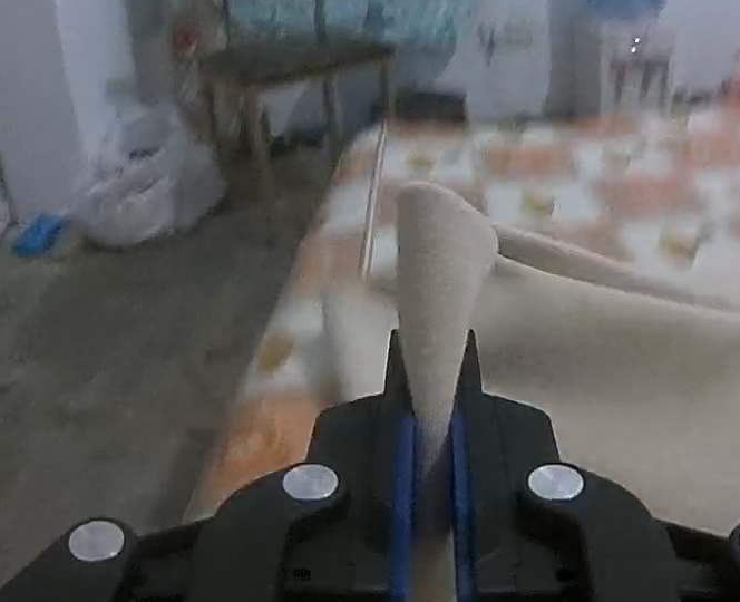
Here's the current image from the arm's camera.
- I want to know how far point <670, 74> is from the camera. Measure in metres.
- 1.90 meters
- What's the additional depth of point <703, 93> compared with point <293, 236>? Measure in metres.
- 0.38 meters
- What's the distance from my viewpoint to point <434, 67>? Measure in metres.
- 2.10 meters
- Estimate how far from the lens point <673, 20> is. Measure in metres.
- 1.94 meters
